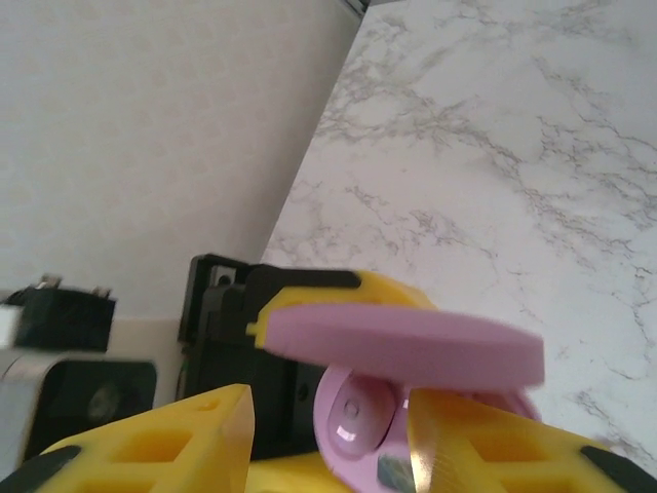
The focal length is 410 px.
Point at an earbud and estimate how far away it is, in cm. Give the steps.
Pixel: (361, 415)
Opposite edges: (333, 405), (388, 427)
Apparent span = √((388 − 333)² + (427 − 405)²) = 59 px
Real span ≈ 1.6 cm
Depth = focal length × real span ÷ apparent span = 410 × 1.6 ÷ 59 = 11.1 cm
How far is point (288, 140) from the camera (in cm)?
79.6
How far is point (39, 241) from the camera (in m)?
0.582
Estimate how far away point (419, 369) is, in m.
0.066
